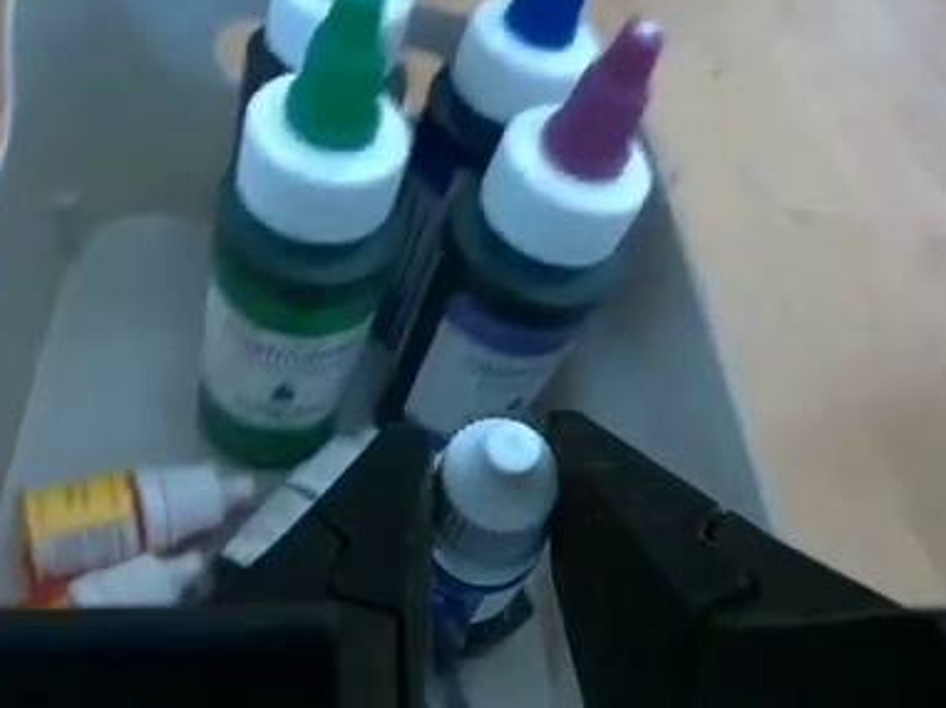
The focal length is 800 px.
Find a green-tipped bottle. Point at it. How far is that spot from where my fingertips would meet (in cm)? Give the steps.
Where the fingertips would meet: at (487, 440), depth ≈ 10.9 cm
Green-tipped bottle: at (309, 237), depth ≈ 13.1 cm
Ahead = object depth - fingertip depth = 13.1 - 10.9 = 2.2 cm
Right of the fingertips ≈ -2.7 cm
Down from the fingertips ≈ -2.9 cm
Straight-line distance = √(ahead² + right² + down²) = √(2.2² + (-2.7)² + (-2.9)²) = 4.5 cm
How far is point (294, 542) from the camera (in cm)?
6.8
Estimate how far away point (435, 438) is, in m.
0.19
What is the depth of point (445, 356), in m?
0.17
